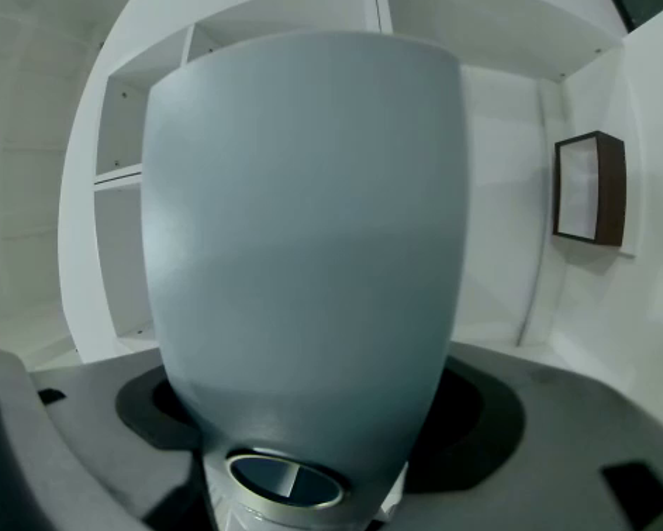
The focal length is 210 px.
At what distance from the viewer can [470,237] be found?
1.482ft

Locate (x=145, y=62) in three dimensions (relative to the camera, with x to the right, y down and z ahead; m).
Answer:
(-0.401, -0.433, 0.234)

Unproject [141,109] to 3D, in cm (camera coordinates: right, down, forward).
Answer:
(-50.4, -40.5, 34.4)

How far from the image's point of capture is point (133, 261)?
0.451 m

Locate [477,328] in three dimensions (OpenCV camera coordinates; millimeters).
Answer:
(379, 171, 503)

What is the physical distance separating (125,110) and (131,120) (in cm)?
3.1

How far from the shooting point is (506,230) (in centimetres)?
43.3

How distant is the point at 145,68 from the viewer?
251 millimetres

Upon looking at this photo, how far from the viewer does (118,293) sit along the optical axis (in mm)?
418

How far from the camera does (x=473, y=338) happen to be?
0.511m

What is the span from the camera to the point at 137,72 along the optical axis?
0.833 ft

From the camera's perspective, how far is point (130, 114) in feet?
1.051

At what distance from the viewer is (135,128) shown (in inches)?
13.86
